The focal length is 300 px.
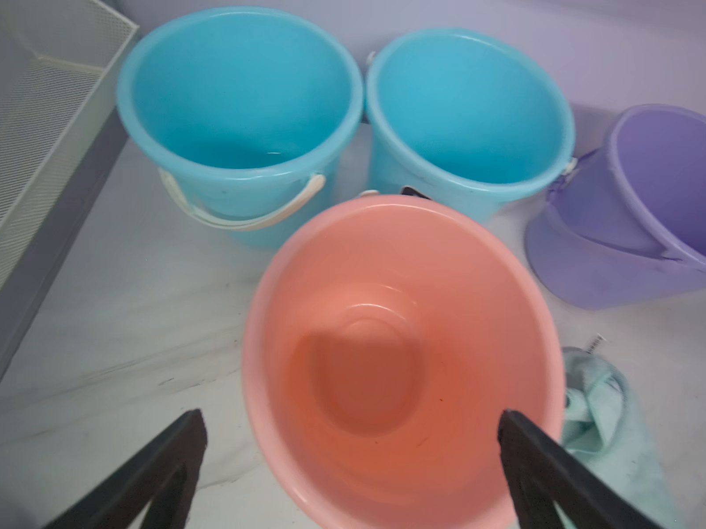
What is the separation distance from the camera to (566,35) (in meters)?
0.385

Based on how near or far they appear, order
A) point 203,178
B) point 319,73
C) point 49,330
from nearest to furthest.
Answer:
point 203,178 < point 319,73 < point 49,330

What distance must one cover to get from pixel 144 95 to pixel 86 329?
0.842 ft

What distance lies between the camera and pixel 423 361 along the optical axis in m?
0.366

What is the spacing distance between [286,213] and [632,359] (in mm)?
499

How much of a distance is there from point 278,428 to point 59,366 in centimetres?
31.7

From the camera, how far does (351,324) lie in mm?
382

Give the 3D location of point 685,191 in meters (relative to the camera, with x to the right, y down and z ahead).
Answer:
(0.412, -0.084, 0.359)

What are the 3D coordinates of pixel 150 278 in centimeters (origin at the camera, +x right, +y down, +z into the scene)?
(-25.6, 1.6, 38.0)

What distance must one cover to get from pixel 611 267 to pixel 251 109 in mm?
448

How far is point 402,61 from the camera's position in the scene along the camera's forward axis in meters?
0.325

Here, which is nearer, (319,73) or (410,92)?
(319,73)

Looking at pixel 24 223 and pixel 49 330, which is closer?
pixel 24 223

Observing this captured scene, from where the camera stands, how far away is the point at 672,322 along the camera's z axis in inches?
17.21

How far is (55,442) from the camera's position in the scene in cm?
30.6

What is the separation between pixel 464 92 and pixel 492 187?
0.175m

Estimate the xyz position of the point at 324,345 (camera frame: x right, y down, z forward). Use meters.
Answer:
(-0.035, 0.093, 0.369)

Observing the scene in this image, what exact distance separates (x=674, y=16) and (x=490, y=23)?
8.70 inches

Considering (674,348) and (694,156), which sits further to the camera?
(674,348)

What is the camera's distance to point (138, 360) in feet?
1.124

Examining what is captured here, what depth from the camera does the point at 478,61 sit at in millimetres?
341

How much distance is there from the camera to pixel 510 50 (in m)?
0.329

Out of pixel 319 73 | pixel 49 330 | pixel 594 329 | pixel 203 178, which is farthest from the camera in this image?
pixel 594 329
